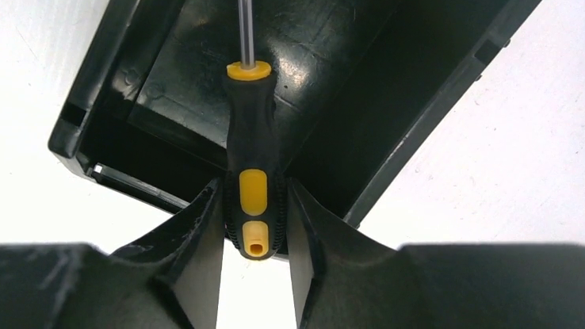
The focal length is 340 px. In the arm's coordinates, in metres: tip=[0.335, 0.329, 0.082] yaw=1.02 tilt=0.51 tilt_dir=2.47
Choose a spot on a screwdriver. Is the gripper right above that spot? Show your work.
Screwdriver: at (250, 134)
Where the gripper would land: (256, 182)
Error right in the picture: about -0.002 m
Error up in the picture: about 0.027 m
Picture right, in the arm's axes = (cos(yaw), sin(yaw)) = (cos(1.02), sin(1.02)) = (0.523, 0.852)
Picture up, in the arm's axes = (-sin(yaw), cos(yaw)) = (-0.852, 0.523)
Move = error right * picture right + error up * picture up = -0.002 * (0.523, 0.852) + 0.027 * (-0.852, 0.523) = (-0.024, 0.012) m
New position = tip + move = (0.335, 0.329) + (-0.024, 0.012) = (0.311, 0.341) m
Length of the move = sqrt((-0.024)^2 + 0.012^2) = 0.027 m
Lined up (within 0.02 m)? 0.027 >= 0.02, so no
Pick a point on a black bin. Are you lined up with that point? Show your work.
Black bin: at (430, 66)
Where the gripper would land: (256, 182)
Error right in the picture: about 0.068 m
Error up in the picture: about 0.050 m
Picture right, in the arm's axes = (cos(yaw), sin(yaw)) = (cos(1.02), sin(1.02)) = (0.523, 0.852)
Picture up, in the arm's axes = (-sin(yaw), cos(yaw)) = (-0.852, 0.523)
Move = error right * picture right + error up * picture up = 0.068 * (0.523, 0.852) + 0.050 * (-0.852, 0.523) = (-0.007, 0.084) m
New position = tip + move = (0.335, 0.329) + (-0.007, 0.084) = (0.328, 0.413) m
Length of the move = sqrt((-0.007)^2 + 0.084^2) = 0.084 m
Lined up (within 0.02 m)? 0.084 >= 0.02, so no
